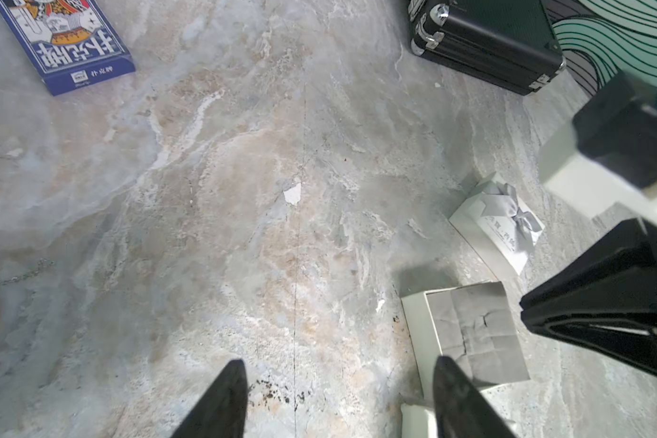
- Horizontally speaking, is the blue card pack at pixel [76, 49] right of the tool tip? Reply YES or NO.
- NO
- Which direction along the image's vertical axis must the gripper shift to point at the blue card pack at pixel [76, 49]?
- Up
- What's the forward offset of the blue card pack at pixel [76, 49] from the fingertips along the tool axis?
- 19.4 cm
